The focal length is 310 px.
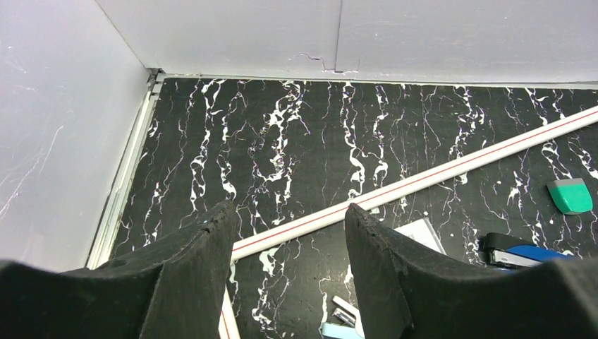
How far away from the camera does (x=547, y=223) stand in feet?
1.520

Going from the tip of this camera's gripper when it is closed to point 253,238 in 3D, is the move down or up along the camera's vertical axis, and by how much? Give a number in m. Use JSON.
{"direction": "down", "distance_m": 0.081}

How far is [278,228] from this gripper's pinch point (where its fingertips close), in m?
0.322

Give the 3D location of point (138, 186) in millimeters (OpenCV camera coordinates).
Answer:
(-271, 24, 530)

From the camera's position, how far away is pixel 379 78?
59.0 cm

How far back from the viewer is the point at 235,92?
1.962 feet

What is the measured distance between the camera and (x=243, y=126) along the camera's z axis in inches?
22.26

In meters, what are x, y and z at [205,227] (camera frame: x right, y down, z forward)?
(-0.031, 0.019, 0.106)

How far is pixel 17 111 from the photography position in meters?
0.389

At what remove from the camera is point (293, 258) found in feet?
1.531

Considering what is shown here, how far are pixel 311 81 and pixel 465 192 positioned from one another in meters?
0.339

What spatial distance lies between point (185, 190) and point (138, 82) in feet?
0.924

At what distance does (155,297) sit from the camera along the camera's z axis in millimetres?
63

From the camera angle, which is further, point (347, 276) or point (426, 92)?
point (426, 92)

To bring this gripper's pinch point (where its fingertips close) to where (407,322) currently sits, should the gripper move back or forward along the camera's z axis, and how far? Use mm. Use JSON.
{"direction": "back", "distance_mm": 81}

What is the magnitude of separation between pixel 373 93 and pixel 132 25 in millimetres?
458

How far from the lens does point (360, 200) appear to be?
1.569 feet

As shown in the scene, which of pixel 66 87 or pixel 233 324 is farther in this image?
pixel 66 87

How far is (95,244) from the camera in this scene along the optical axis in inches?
20.86

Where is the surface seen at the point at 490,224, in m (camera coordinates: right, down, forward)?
(0.306, 0.080, 0.468)

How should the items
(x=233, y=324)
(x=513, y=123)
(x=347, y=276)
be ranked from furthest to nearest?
(x=513, y=123)
(x=347, y=276)
(x=233, y=324)

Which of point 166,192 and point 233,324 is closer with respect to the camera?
point 233,324

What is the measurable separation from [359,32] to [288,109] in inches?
7.08

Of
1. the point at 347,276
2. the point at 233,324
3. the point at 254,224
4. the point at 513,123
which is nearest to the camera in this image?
the point at 233,324

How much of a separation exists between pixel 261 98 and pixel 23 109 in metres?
0.358

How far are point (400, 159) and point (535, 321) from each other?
0.508 meters

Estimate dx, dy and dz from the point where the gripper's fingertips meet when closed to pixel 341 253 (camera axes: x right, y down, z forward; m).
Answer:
(0.076, 0.106, 0.316)
